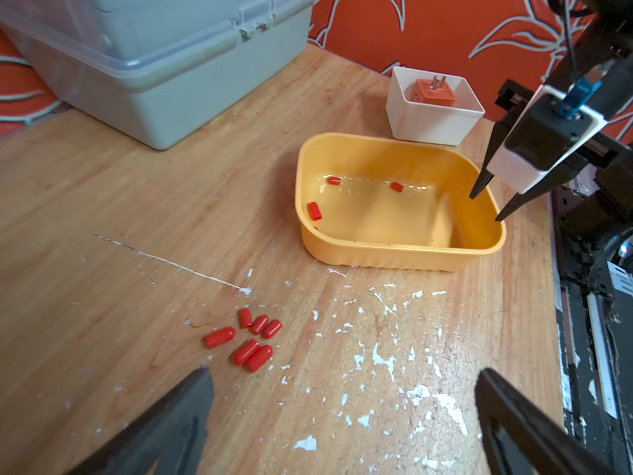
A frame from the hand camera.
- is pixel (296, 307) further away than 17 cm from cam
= yes
